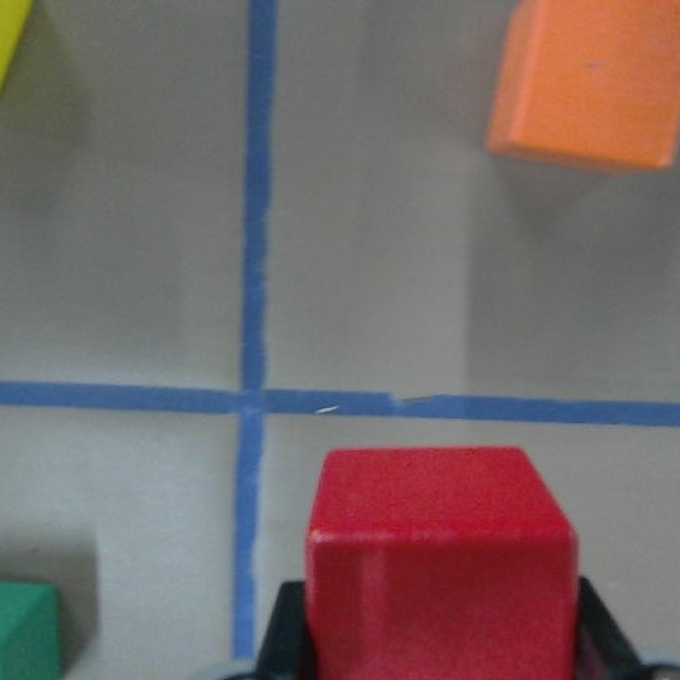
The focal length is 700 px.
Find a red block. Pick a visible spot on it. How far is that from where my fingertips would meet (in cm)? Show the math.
Where the fingertips would meet: pixel (434, 620), depth ≈ 16.0 cm
Red block: pixel (443, 574), depth ≈ 12.7 cm
Forward = object depth - fingertip depth = 12.7 - 16.0 = -3.3 cm
Right of the fingertips ≈ -0.1 cm
Down from the fingertips ≈ -2.1 cm
Straight-line distance = √(forward² + right² + down²) = √((-3.3)² + (-0.1)² + (-2.1)²) = 3.9 cm
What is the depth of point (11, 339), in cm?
26.6
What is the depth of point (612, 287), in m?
0.266
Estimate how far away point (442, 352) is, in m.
0.271
